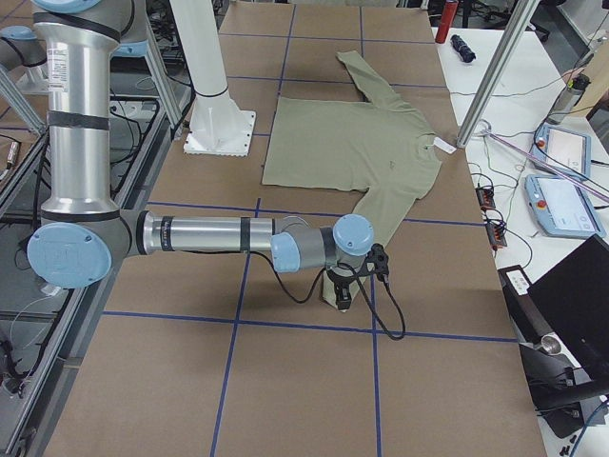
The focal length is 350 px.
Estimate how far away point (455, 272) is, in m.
1.12
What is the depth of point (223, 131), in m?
1.41
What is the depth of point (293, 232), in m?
0.67
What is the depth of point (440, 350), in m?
0.98
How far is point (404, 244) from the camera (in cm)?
117.8
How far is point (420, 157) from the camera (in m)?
1.40
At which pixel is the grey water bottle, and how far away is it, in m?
(570, 96), 1.569 m
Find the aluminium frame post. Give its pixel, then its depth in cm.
(521, 15), 102.0 cm
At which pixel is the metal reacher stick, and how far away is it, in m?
(542, 162), 1.503 m
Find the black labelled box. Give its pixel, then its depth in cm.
(531, 327), 106.5 cm
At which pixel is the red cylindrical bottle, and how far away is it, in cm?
(448, 14), 197.8 cm
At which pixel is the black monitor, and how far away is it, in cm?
(573, 296), 86.4 cm
